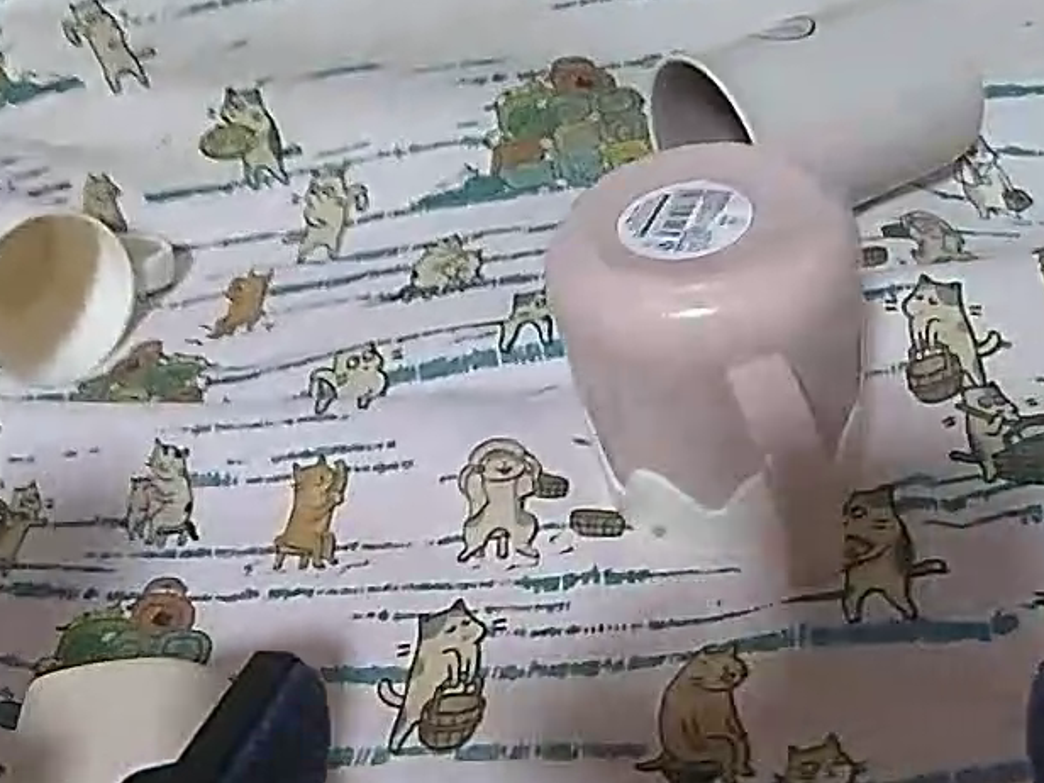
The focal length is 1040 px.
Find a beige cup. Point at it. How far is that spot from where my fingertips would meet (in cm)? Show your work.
Where the fingertips would meet: pixel (689, 672), depth ≈ 12.9 cm
Beige cup: pixel (702, 277), depth ≈ 24.7 cm
Forward = object depth - fingertip depth = 24.7 - 12.9 = 11.8 cm
Right of the fingertips ≈ 0.4 cm
Down from the fingertips ≈ -6.2 cm
Distance = √(forward² + right² + down²) = √(11.8² + 0.4² + (-6.2)²) = 13.3 cm
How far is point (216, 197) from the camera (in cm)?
45.9
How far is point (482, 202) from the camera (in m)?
0.454
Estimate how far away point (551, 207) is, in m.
0.444
